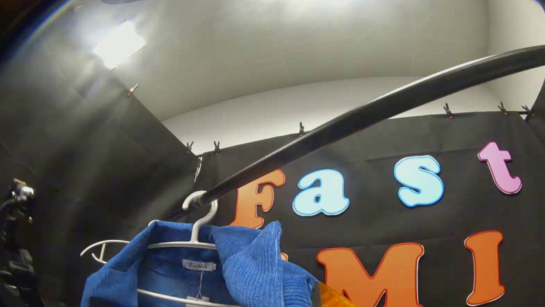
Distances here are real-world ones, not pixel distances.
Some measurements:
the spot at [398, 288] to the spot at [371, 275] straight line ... 4.5 inches.
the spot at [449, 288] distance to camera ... 16.5 inches.
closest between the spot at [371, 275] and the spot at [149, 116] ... The spot at [371, 275].
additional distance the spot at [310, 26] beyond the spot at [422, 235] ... 35.7 inches.
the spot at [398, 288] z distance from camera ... 20.2 inches.
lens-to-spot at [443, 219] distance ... 23.6 inches.
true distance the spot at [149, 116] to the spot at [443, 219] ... 60.4 inches.
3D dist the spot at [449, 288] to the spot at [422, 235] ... 9.9 inches.
